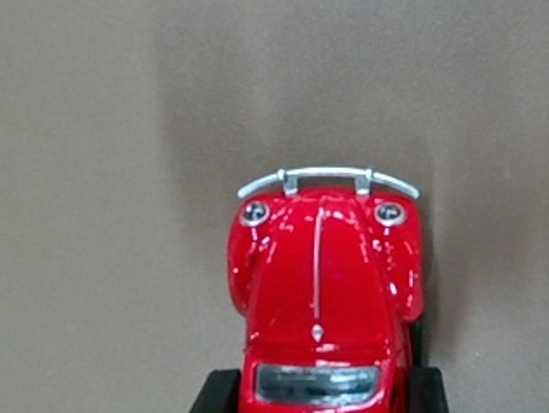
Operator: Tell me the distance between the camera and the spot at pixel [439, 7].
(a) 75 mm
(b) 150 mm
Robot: (b)
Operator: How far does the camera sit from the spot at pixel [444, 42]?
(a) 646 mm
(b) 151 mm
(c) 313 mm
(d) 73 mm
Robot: (b)
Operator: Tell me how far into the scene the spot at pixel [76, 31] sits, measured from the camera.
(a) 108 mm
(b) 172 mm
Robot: (b)
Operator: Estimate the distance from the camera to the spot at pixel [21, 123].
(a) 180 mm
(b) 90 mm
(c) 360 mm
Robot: (a)
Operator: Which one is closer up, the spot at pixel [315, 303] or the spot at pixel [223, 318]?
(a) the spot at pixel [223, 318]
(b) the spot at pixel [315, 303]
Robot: (b)
